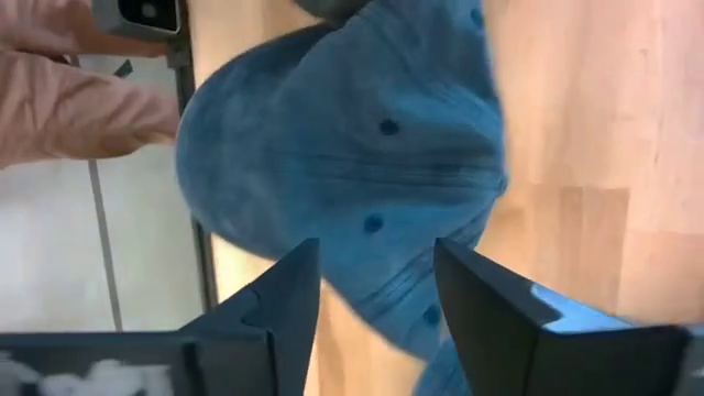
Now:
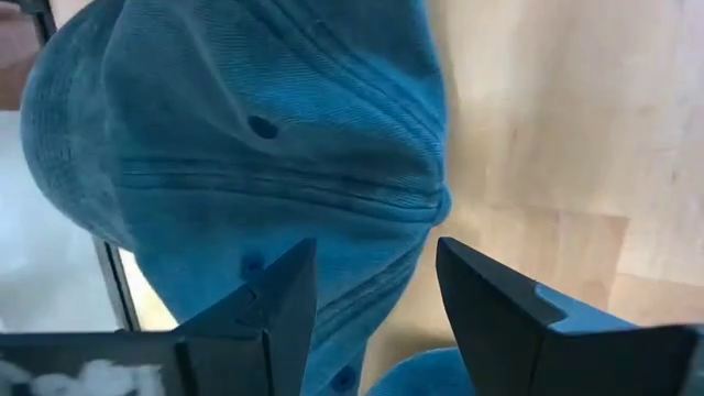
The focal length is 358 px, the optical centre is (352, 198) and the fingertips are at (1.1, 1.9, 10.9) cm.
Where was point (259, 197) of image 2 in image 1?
[372, 182]
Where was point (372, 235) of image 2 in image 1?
[455, 201]
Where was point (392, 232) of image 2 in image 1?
[470, 198]
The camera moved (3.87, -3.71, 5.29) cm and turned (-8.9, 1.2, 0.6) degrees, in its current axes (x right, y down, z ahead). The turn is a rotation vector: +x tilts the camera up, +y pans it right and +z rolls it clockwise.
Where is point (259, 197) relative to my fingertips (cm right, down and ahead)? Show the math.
In image 1: (372, 182)
Lens distortion: small
With the camera's turn undone = (372, 182) rotated by (8.9, -1.2, -0.6) degrees = (364, 125)
Shift in x = 364 - 259 = 105 px
Pixels from centre = 364 - 352 = 12 px
Depth = (focal length * move right - pixels from centre * move ahead) / shift = (358 * 3.87 - 12 * 5.29) / 105 = (1385.46 - 63.48) / 105 = 1321.98 / 105 = 12.6 cm
Right of the camera = (x - centre x) * depth / focal length = (259 - 352) * 12.6 / 358 = -3.3 cm
Down from the camera = (y - centre y) * depth / focal length = (197 - 198) * 12.6 / 358 = 0.0 cm
From the fingertips = (right, down, depth) - fingertips = (-3.3, 0.0, 12.6) - (1.1, 1.9, 10.9) = (-4.4, -1.9, 1.7) cm
Between the fingers? no
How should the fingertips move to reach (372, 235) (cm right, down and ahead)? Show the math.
In image 1: (455, 201)
Lens distortion: small
With the camera's turn undone = (455, 201) rotated by (8.9, -1.2, -0.6) degrees = (448, 144)
Shift in y = 144 - 235 = -91 px
Pixels from centre = 144 - 198 = -54 px
Depth = (focal length * move down - pixels from centre * move ahead) / shift = (358 * (-3.71) - (-54) * 5.29) / (-91) = (-1328.18 - (-285.66)) / (-91) = -1042.52 / (-91) = 11.5 cm
Right of the camera = (x - centre x) * depth / focal length = (372 - 352) * 11.5 / 358 = 0.6 cm
Down from the camera = (y - centre y) * depth / focal length = (235 - 198) * 11.5 / 358 = 1.2 cm
From the fingertips = (right, down, depth) - fingertips = (0.6, 1.2, 11.5) - (1.1, 1.9, 10.9) = (-0.5, -0.7, 0.6) cm
Between the fingers? maybe
